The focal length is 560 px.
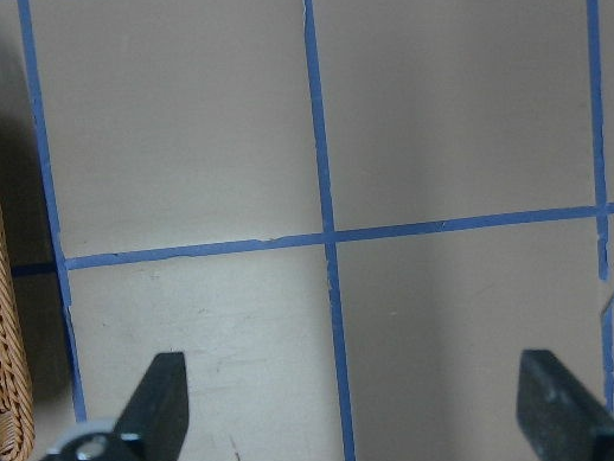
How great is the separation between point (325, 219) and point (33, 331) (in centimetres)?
27.6

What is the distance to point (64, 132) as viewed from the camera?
1.561 ft

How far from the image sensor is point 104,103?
473 mm

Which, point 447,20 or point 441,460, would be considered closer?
point 447,20

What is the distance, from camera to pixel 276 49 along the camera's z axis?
46.9 centimetres

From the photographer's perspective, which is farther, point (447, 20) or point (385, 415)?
point (385, 415)

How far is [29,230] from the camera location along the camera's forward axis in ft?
1.587

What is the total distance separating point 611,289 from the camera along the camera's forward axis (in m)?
0.486

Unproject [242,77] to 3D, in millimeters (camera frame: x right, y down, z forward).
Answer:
(-55, -130, 471)

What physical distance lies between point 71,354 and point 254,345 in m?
0.162

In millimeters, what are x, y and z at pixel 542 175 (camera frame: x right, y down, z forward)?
(203, -47, 477)

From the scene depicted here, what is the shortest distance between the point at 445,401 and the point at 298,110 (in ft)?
0.945

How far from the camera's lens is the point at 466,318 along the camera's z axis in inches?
19.25

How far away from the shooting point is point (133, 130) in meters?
0.476

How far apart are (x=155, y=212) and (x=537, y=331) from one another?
1.153 feet

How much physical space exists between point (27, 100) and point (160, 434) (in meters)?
0.437

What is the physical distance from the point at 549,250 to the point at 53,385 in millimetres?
455

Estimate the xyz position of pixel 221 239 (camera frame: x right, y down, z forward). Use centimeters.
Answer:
(-7.5, 0.8, 48.4)

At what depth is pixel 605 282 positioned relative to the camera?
48.5 centimetres

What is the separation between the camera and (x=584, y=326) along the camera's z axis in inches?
19.26
